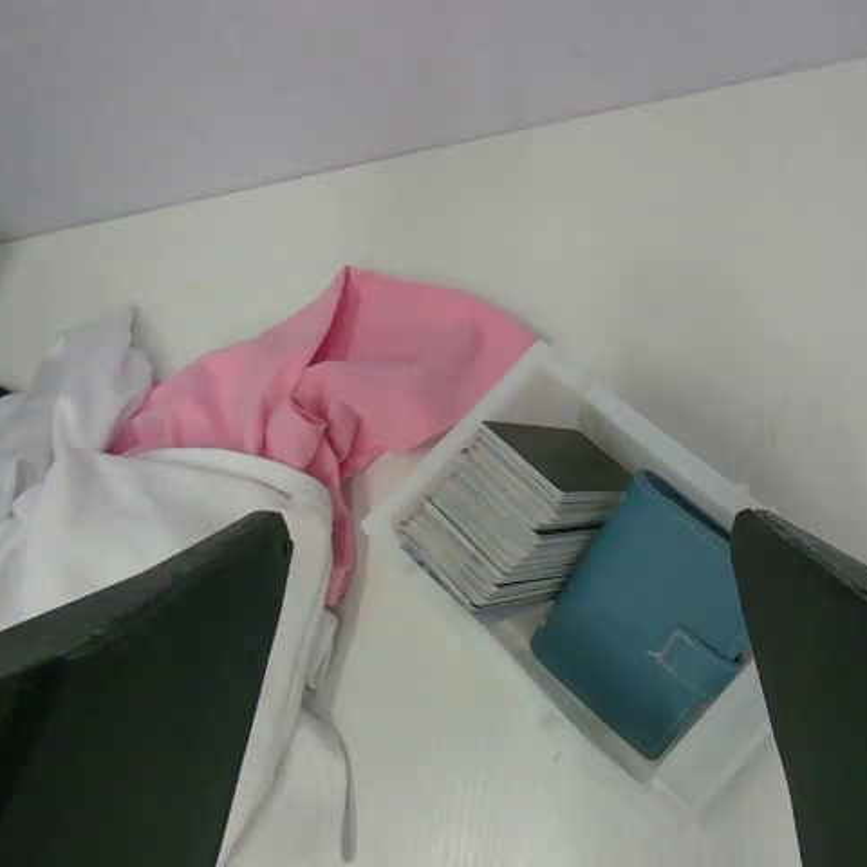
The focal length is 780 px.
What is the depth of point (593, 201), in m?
0.49
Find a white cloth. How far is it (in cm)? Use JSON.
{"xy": [58, 515], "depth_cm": 40.1}
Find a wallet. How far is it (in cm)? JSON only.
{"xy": [638, 640], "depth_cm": 33.3}
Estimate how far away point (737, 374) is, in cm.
41.2
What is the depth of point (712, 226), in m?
0.46
